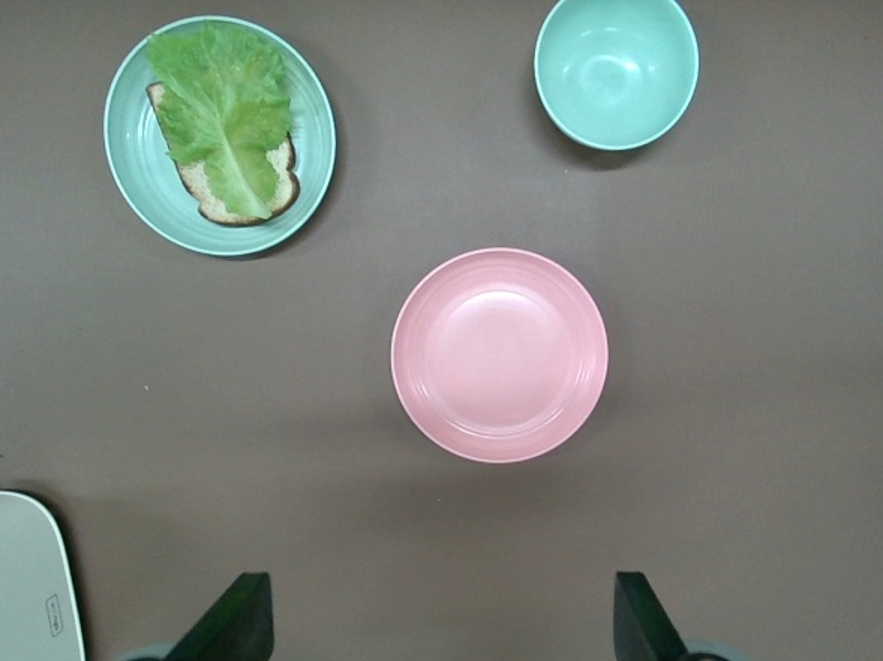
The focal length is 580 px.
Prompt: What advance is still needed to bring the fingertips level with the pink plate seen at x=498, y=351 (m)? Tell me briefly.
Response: 0.395 meters ahead.

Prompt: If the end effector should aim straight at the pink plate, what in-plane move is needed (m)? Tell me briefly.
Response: Roughly 0.026 meters to the right and 0.042 meters up.

